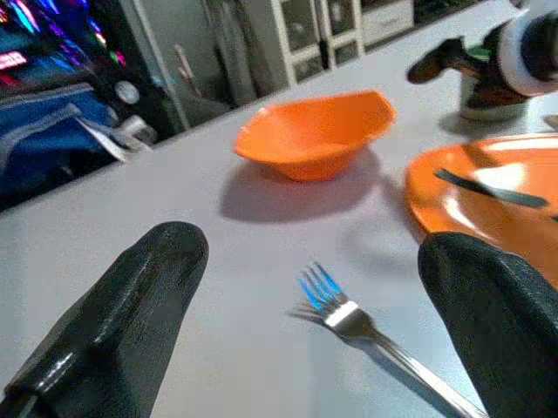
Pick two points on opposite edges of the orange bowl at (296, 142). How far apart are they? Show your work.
Real size ~ 16.7 cm
Endpoints: (235, 151), (388, 129)
Size in pixels = sqrt((388 - 235)**2 + (151 - 129)**2) = 155 px
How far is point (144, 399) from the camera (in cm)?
7.0
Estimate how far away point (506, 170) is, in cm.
34.7
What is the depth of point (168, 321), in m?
0.078
